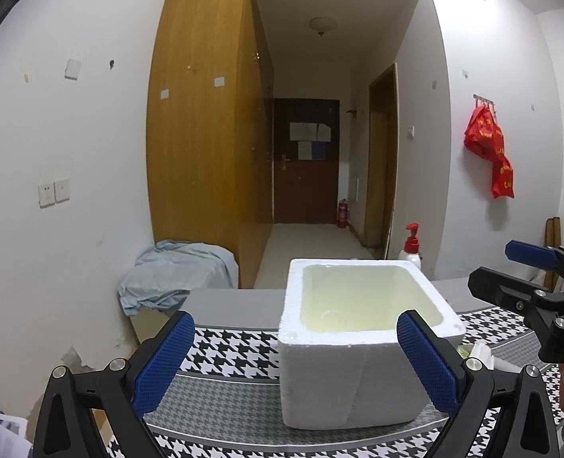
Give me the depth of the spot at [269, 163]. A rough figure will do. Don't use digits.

three hundred thirty-six centimetres

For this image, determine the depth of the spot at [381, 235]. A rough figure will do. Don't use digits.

two hundred eighty-three centimetres

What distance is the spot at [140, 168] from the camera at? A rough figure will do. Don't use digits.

one hundred twenty-eight centimetres

